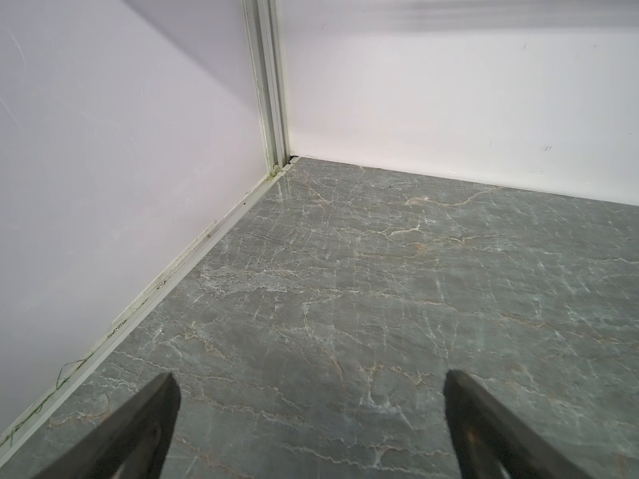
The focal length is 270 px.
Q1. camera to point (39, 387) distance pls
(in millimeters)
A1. ~229 millimeters

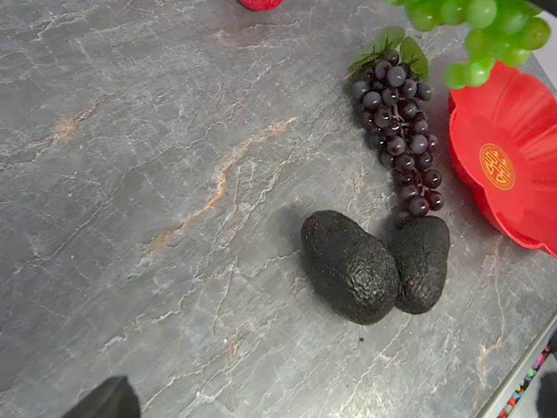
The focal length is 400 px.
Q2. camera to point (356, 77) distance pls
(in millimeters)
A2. ~428 millimeters

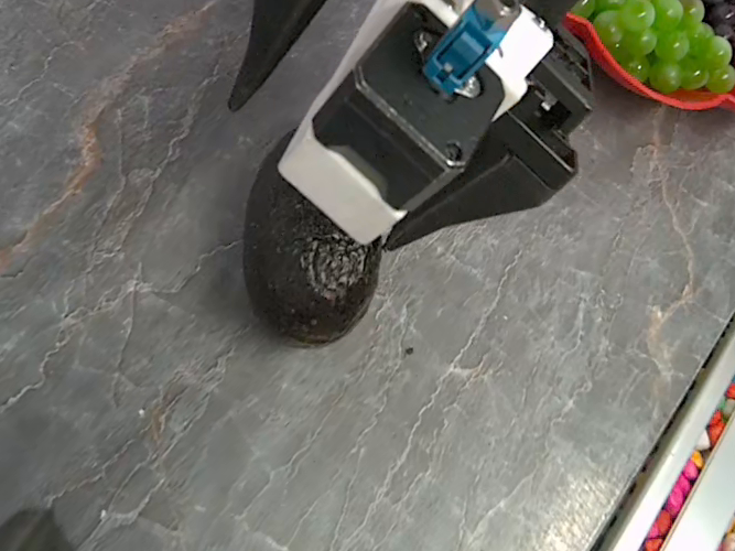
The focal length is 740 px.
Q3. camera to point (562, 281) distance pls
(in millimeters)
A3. ~373 millimeters

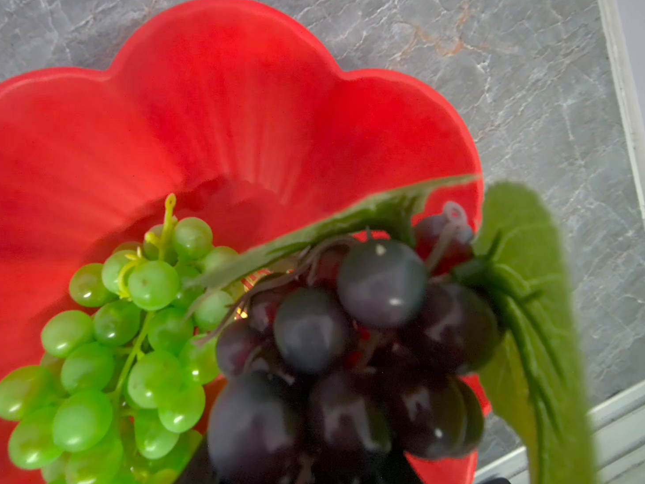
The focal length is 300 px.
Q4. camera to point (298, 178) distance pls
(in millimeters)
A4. ~157 millimeters

